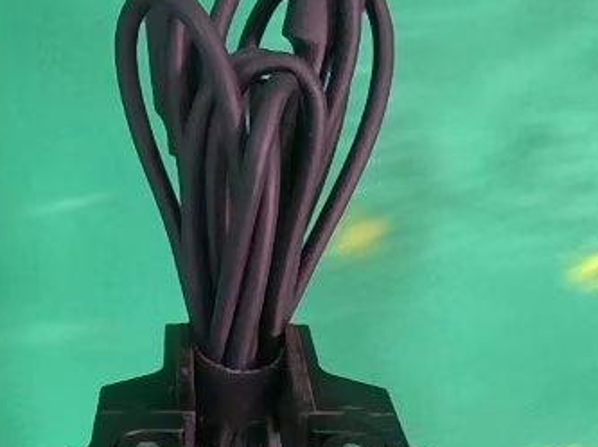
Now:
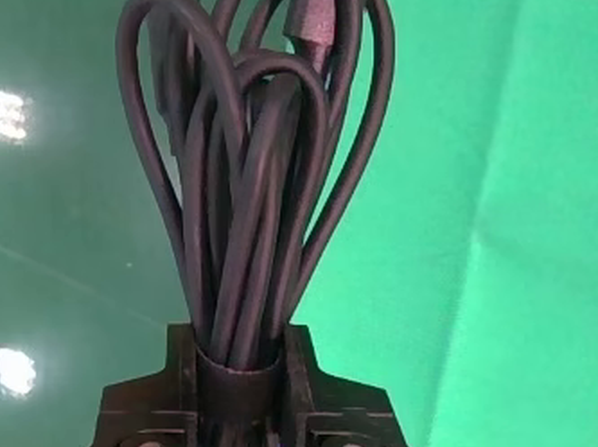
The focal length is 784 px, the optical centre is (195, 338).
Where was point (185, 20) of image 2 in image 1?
moved
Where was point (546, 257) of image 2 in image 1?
out of view
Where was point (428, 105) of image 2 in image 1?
out of view
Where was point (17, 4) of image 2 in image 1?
out of view
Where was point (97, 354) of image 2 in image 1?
out of view
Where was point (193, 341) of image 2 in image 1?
on the gripper
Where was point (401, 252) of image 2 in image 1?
out of view
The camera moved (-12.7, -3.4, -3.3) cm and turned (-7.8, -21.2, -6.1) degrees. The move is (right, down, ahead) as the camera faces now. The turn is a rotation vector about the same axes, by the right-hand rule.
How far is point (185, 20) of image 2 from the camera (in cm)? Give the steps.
Same point in image 1: it moved, so can't triangulate
Depth: about 13.4 cm
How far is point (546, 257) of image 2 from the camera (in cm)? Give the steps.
Same point in image 1: out of view, so can't triangulate
Depth: about 34.5 cm
